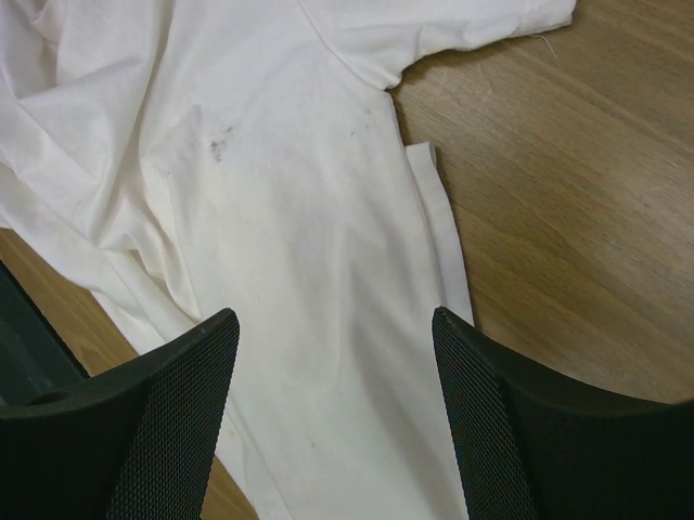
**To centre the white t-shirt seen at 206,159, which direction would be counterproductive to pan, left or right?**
right

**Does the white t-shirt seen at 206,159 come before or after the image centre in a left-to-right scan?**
before

